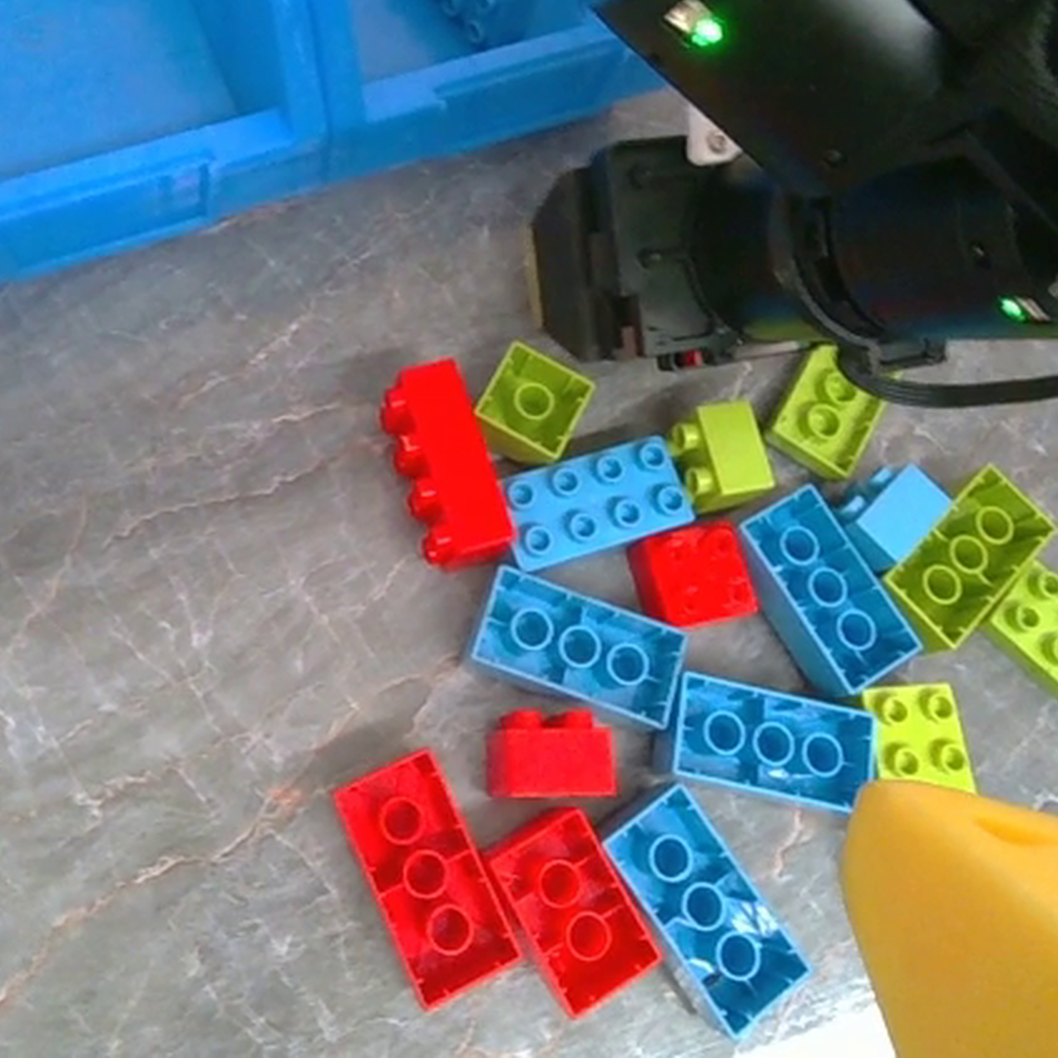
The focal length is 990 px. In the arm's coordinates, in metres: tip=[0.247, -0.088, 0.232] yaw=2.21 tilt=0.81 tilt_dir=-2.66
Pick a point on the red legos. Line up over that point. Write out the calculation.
Red legos: pixel (472, 868)
Spot straight below the gripper: (302, 819)
Offset right in the picture: about 0.049 m
Offset up in the picture: about -0.014 m
Picture right, in the arm's axes = (cos(yaw), sin(yaw)) = (cos(2.21), sin(2.21)) = (-0.597, 0.803)
Picture up, in the arm's axes = (-sin(yaw), cos(yaw)) = (-0.803, -0.597)
Move = offset right * picture right + offset up * picture up = 0.049 * (-0.597, 0.803) + (-0.014) * (-0.803, -0.597) = (-0.018, 0.048) m
Target = tip + move = (0.247, -0.088) + (-0.018, 0.048) = (0.229, -0.040) m
Length of the move = sqrt((-0.018)^2 + 0.048^2) = 0.051 m
Lined up to begin with (within 0.02 m)? 0.051 >= 0.02, so no
